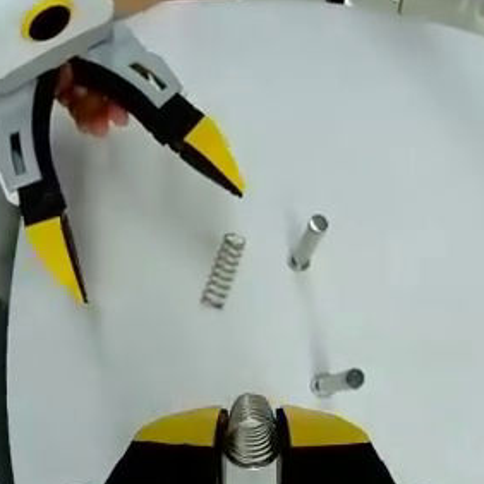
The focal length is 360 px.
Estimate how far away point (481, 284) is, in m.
0.259
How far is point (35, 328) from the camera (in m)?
0.226
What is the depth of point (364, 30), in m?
0.411
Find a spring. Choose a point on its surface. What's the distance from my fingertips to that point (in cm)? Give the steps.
Where the fingertips would meet: at (248, 417), depth ≈ 12.5 cm
Spring: at (215, 292), depth ≈ 24.5 cm
Ahead = object depth - fingertip depth = 24.5 - 12.5 = 12.0 cm
Right of the fingertips ≈ -1.9 cm
Down from the fingertips ≈ -3.4 cm
Total distance = √(ahead² + right² + down²) = √(12.0² + (-1.9)² + (-3.4)²) = 12.6 cm
